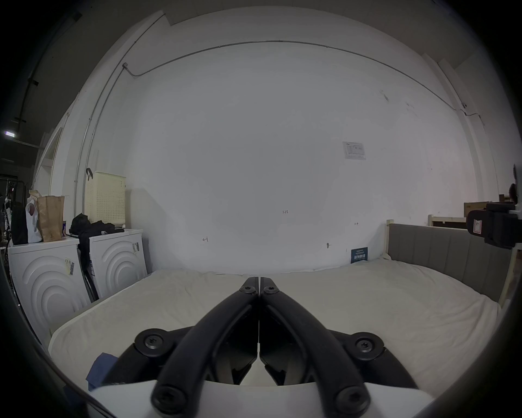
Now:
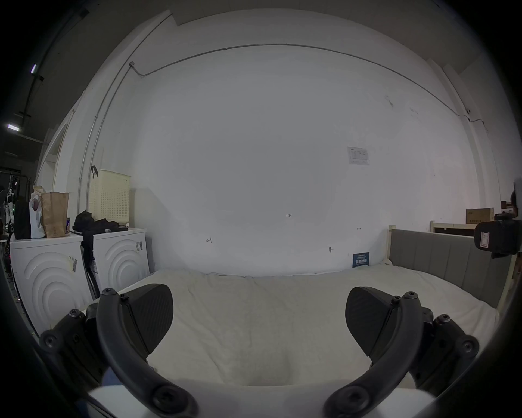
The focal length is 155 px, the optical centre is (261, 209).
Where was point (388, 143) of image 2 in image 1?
[384, 137]
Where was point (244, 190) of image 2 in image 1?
[239, 187]
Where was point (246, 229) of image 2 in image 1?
[242, 227]
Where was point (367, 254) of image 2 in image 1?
[365, 249]
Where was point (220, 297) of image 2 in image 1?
[217, 297]
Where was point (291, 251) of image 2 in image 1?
[288, 248]
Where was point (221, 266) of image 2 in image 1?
[218, 264]
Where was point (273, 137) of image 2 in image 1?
[267, 133]
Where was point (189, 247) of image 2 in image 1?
[185, 247]
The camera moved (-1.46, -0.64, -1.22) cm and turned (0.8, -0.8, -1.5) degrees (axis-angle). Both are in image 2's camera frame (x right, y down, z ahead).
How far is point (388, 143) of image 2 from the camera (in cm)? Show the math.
In image 1: (384, 137)
Lens distortion: too large to triangulate
Estimated depth ~ 114.9 cm
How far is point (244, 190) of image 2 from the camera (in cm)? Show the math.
In image 1: (239, 187)
Lens distortion: small
With the camera's turn undone = (239, 187) rotated by (-0.8, 0.8, 1.5) degrees = (242, 189)
Parallax in x = 242 - 244 = -2 px, too small to triangulate
Estimated depth ~ 120.5 cm
